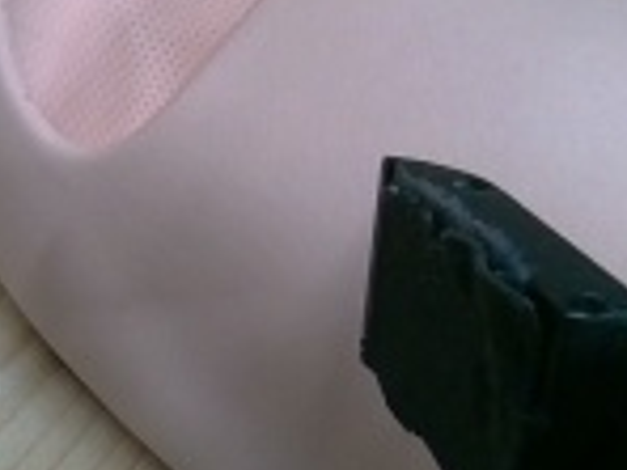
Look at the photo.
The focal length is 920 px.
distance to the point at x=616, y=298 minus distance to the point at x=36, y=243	-6 cm
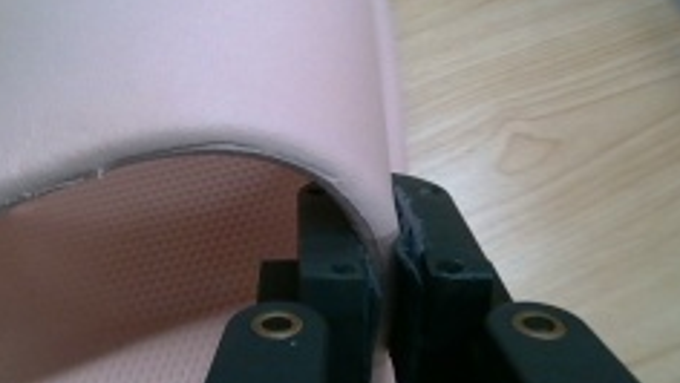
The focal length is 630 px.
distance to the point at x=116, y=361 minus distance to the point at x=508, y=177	-4 cm
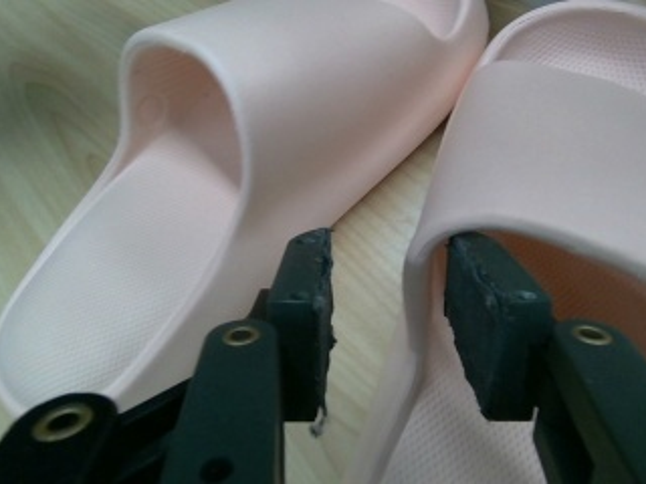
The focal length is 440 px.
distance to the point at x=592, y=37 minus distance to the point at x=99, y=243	-3 cm
